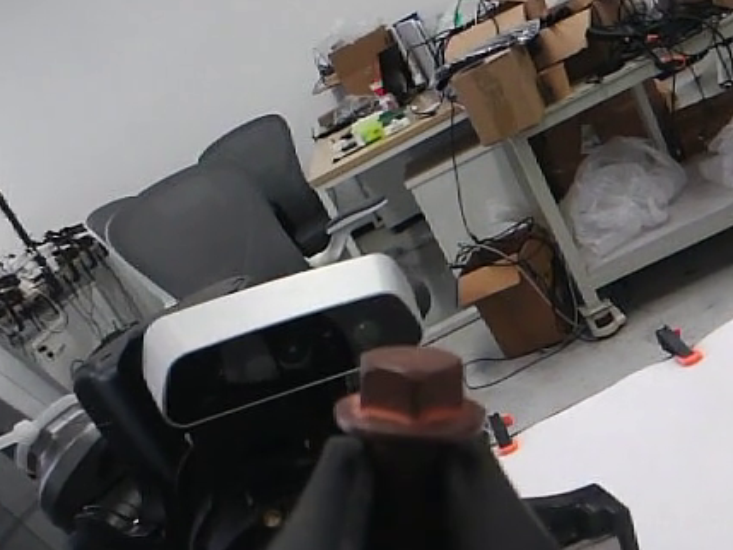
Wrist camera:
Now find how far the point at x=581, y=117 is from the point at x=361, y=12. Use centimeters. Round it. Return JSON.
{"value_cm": 138}
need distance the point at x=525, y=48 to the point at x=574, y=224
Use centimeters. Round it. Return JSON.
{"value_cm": 61}
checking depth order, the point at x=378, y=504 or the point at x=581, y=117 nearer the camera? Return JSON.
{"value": "point at x=378, y=504"}
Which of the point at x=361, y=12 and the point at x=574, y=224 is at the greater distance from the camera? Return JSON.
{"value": "point at x=361, y=12"}
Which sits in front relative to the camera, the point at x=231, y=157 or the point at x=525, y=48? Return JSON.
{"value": "point at x=525, y=48"}
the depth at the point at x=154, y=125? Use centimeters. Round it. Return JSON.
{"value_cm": 370}
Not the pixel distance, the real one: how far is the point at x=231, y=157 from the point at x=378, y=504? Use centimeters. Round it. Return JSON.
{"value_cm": 348}
